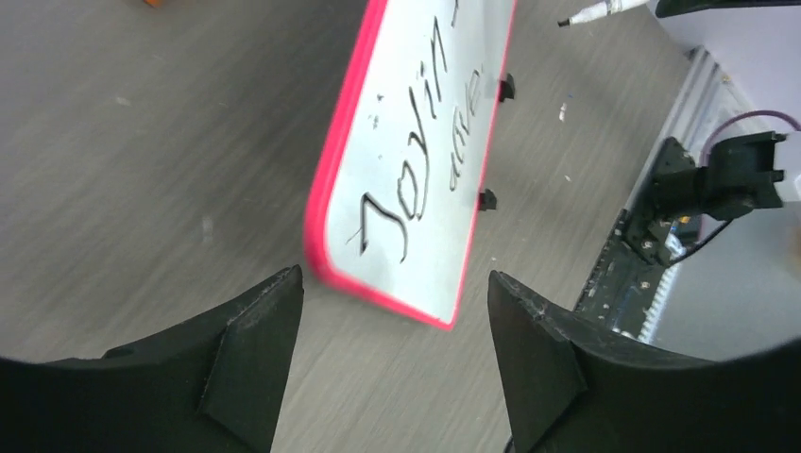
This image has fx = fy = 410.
[request] How far from the camera would you say the whiteboard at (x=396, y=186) is?
1) 53 mm
2) 102 mm
3) 195 mm
[reply] 3) 195 mm
